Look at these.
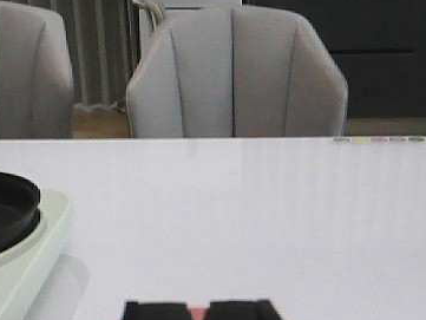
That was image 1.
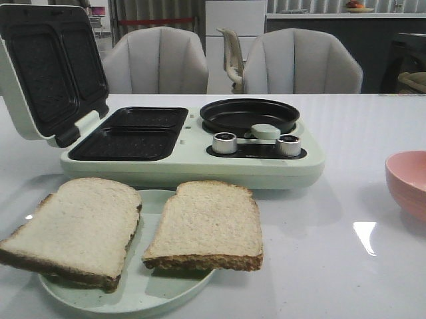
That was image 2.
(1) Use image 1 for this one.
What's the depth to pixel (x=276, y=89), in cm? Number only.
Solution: 130
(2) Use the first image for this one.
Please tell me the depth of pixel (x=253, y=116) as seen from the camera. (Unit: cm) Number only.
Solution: 132
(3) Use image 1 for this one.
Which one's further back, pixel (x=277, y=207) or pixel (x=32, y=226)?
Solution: pixel (x=277, y=207)
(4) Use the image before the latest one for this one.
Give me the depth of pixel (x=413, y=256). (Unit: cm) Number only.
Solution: 56
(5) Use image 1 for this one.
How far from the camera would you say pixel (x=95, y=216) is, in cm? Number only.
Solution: 65
